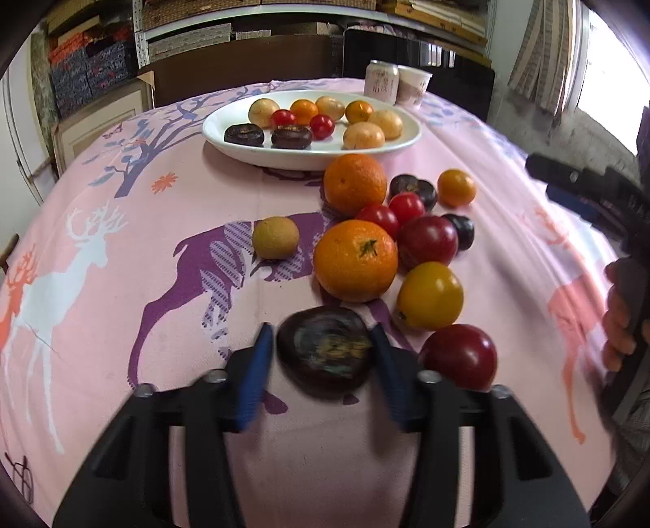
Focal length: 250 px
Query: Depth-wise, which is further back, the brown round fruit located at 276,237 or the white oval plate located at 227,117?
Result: The white oval plate.
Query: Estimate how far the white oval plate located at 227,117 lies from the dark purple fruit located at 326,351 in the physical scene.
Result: Approximately 31 cm.
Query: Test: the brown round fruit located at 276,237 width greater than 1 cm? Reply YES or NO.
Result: YES.
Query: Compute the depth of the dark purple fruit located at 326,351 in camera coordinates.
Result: Approximately 10 cm.
